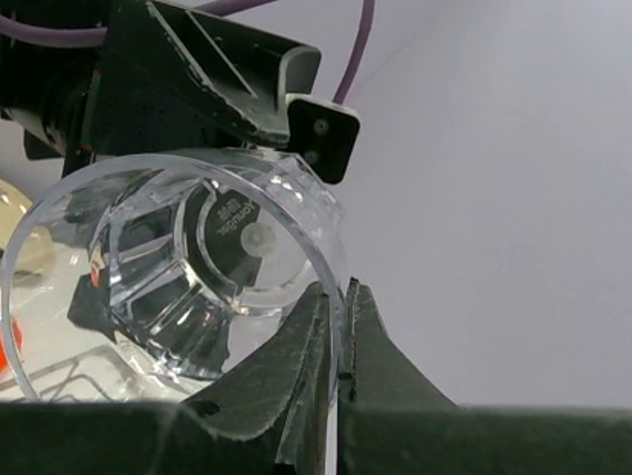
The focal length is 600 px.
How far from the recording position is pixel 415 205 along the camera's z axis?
798 mm

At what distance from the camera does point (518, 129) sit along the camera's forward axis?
0.748 meters

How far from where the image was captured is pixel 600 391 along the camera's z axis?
588mm

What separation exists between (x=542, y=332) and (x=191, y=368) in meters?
0.542

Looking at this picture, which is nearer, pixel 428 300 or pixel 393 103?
pixel 428 300

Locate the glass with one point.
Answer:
(174, 257)

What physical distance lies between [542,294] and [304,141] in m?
0.435

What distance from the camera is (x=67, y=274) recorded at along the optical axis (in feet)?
0.564

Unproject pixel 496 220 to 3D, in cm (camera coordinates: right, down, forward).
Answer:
(22.2, -2.1, 72.1)

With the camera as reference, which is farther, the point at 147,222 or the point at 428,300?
the point at 428,300

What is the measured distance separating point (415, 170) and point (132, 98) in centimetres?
63.1

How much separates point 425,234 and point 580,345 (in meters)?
0.241

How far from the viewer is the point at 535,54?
0.773m

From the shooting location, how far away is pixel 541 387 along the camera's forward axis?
2.046 ft

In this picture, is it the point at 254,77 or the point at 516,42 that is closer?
the point at 254,77

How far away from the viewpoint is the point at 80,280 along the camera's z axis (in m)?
0.175

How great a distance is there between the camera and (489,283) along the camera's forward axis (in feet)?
2.291

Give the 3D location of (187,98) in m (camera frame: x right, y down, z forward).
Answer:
(-0.040, -0.044, 0.191)
